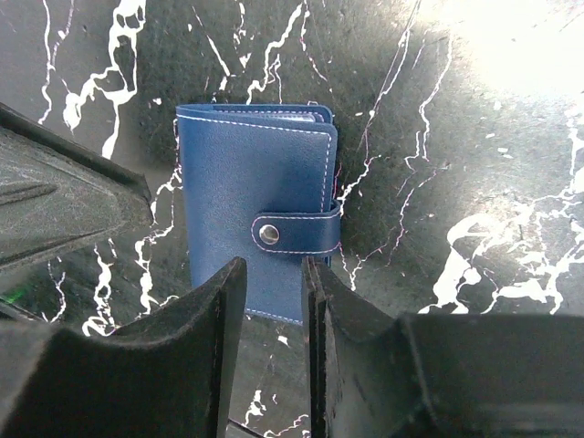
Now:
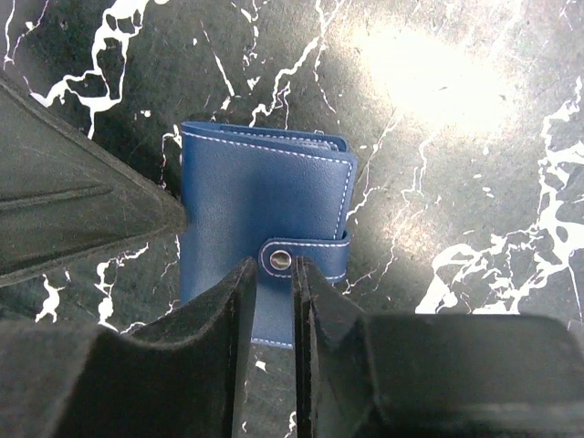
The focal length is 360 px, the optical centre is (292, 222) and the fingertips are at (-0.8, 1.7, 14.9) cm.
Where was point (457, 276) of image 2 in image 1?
[478, 249]
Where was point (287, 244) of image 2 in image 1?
[274, 218]
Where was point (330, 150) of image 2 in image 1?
[311, 121]
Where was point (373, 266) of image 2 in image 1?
[383, 240]
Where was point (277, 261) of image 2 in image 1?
[267, 236]
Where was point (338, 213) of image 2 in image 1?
[323, 186]
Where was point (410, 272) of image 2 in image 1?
[423, 246]
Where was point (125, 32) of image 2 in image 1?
[132, 28]
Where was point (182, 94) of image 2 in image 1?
[184, 79]
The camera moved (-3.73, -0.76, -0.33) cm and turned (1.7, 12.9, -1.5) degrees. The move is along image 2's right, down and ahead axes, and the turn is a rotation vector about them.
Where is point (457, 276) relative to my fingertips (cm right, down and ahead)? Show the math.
Match in image 1: (478, 249)
Lens distortion: small
Corrected for the turn = (478, 249) rotated by (-1.7, -12.9, 1.5) degrees = (384, 261)
Disparity in x = 384 - 457 = -73 px
Pixels from centre = 384 - 292 = 92 px
Depth = (focal length * move right - pixels from centre * move ahead) / disparity = (360 * (-3.73) - 92 * (-0.33)) / (-73) = (-1342.8 - (-30.36)) / (-73) = -1312.44 / (-73) = 18.0 cm
Right of the camera = (x - centre x) * depth / focal length = (457 - 292) * 18.0 / 360 = 8.2 cm
Down from the camera = (y - centre y) * depth / focal length = (276 - 222) * 18.0 / 360 = 2.7 cm
From the fingertips = (right, down, depth) - fingertips = (8.2, 2.7, 18.0) - (-0.8, 1.7, 14.9) = (9.0, 1.0, 3.1) cm
Would closing now pinch that exact spot? no
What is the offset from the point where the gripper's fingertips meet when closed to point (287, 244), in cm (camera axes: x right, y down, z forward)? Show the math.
Match in image 1: (274, 218)
Lens distortion: small
Corrected for the turn = (274, 218) rotated by (-1.7, -12.9, 1.5) degrees = (190, 227)
Disparity in x = 190 - 287 = -97 px
Pixels from centre = 190 - 292 = -102 px
Depth = (focal length * move right - pixels from centre * move ahead) / disparity = (360 * (-3.73) - (-102) * (-0.33)) / (-97) = (-1342.8 - 33.66) / (-97) = -1376.46 / (-97) = 14.2 cm
Right of the camera = (x - centre x) * depth / focal length = (287 - 292) * 14.2 / 360 = -0.2 cm
Down from the camera = (y - centre y) * depth / focal length = (244 - 222) * 14.2 / 360 = 0.9 cm
From the fingertips = (right, down, depth) - fingertips = (-0.2, 0.9, 14.2) - (-0.8, 1.7, 14.9) = (0.6, -0.8, -0.7) cm
Would closing now pinch that exact spot? maybe
